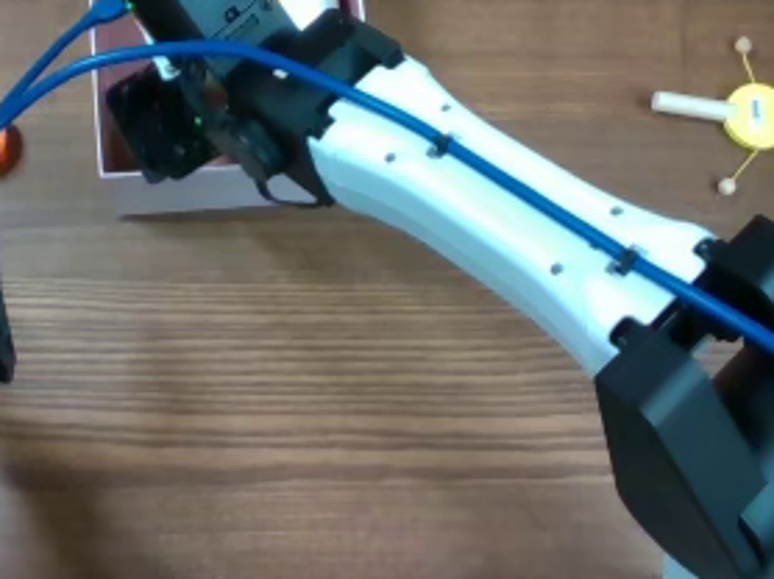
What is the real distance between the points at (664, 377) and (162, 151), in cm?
37.8
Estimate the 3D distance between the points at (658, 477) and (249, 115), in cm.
24.4
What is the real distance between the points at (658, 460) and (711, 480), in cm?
2.1
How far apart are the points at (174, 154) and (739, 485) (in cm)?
39.1
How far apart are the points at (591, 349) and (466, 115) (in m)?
0.122
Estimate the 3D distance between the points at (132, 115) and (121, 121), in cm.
0.8
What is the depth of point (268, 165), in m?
0.594
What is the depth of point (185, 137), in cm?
75.7
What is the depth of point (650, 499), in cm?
49.1
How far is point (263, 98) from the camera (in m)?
0.585
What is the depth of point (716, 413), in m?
0.450
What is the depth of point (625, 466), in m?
0.487
